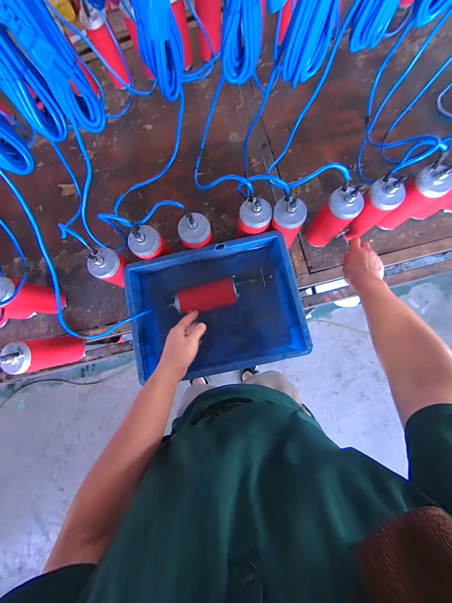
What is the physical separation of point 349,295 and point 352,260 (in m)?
0.128

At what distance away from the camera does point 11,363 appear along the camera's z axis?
1.530 ft

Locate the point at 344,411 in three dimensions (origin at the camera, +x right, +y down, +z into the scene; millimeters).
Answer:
(716, 665, 1271)

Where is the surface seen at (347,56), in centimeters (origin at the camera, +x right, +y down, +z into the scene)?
(39.8, -80.4, 69.0)

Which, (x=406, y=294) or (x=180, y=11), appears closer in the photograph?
(x=180, y=11)

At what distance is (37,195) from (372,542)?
1038mm

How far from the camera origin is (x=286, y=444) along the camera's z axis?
0.293m

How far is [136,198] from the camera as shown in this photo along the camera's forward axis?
682 millimetres

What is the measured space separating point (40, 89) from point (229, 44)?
11.84 inches

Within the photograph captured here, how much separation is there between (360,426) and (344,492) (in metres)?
1.333

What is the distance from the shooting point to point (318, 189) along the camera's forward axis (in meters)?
0.649

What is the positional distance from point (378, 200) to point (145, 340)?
0.631 m

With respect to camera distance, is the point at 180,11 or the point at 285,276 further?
the point at 180,11

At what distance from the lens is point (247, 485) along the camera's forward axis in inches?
8.90

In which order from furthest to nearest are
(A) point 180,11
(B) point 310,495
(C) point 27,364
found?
(A) point 180,11, (C) point 27,364, (B) point 310,495

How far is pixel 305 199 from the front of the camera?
64.9 cm

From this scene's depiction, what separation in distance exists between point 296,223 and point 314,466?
439 millimetres

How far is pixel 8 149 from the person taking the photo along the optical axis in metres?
0.358

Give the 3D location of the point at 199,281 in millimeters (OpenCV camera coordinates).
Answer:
(-75, -55, 591)

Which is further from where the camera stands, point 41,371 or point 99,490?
point 41,371

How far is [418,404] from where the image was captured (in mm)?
295

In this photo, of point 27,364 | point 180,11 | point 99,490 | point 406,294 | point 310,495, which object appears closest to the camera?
point 310,495

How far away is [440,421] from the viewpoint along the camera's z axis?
0.249 m
